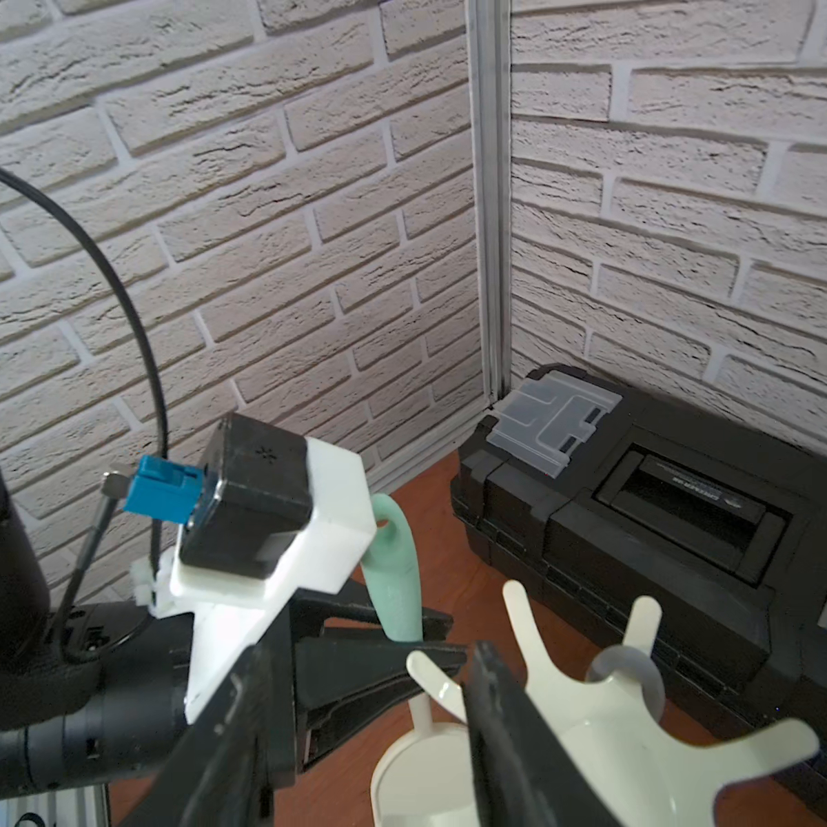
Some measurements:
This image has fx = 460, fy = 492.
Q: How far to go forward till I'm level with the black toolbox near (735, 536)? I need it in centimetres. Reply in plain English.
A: The gripper's remaining advance to be level with the black toolbox near (735, 536) is 22.8 centimetres.
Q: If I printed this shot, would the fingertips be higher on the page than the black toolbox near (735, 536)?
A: No.
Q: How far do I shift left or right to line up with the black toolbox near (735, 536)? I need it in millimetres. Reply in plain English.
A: Relative to the jaws, the side-to-side position of the black toolbox near (735, 536) is 289 millimetres right.
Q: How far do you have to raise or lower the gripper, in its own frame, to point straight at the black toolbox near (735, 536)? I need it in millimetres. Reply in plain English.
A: The TCP, moving up or down in the gripper's own frame to center on the black toolbox near (735, 536), needs to go 164 millimetres down.
